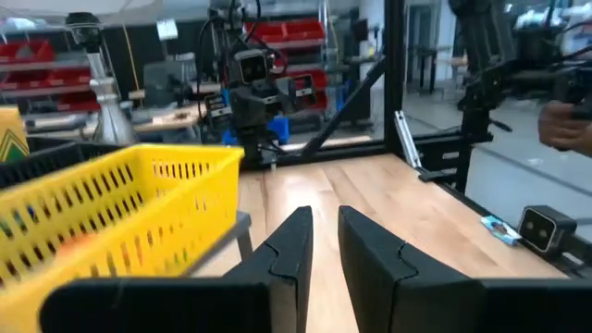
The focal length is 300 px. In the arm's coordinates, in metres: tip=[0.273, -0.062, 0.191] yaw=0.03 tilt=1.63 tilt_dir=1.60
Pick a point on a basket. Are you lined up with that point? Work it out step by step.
Basket: at (141, 212)
Where the gripper would land if it went straight down: below the picture
Offset right in the picture ≈ -0.088 m
Offset up in the picture ≈ 0.033 m
Picture right, in the arm's axes = (cos(yaw), sin(yaw)) = (cos(0.03), sin(0.03)) = (1.000, 0.030)
Picture up, in the arm's axes = (-sin(yaw), cos(yaw)) = (-0.030, 1.000)
Move = offset right · picture right + offset up · picture up = -0.088 · (1.000, 0.030) + 0.033 · (-0.030, 1.000) = (-0.089, 0.030) m
Goal = tip + move = (0.273, -0.062) + (-0.089, 0.030) = (0.184, -0.032) m
Distance to move = √((-0.089)² + 0.030²) = 0.094 m
Lined up (within 0.02 m)? 0.094 ≥ 0.02, so no
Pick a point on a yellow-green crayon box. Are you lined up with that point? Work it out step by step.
Yellow-green crayon box: at (13, 134)
Where the gripper would land if it went straight down: below the picture
Offset right in the picture ≈ -0.278 m
Offset up in the picture ≈ 0.175 m
Picture right, in the arm's axes = (cos(yaw), sin(yaw)) = (cos(0.03), sin(0.03)) = (1.000, 0.030)
Picture up, in the arm's axes = (-sin(yaw), cos(yaw)) = (-0.030, 1.000)
Move = offset right · picture right + offset up · picture up = -0.278 · (1.000, 0.030) + 0.175 · (-0.030, 1.000) = (-0.283, 0.167) m
Goal = tip + move = (0.273, -0.062) + (-0.283, 0.167) = (-0.010, 0.105) m
Distance to move = √((-0.283)² + 0.167²) = 0.329 m
Lined up (within 0.02 m)? 0.329 ≥ 0.02, so no
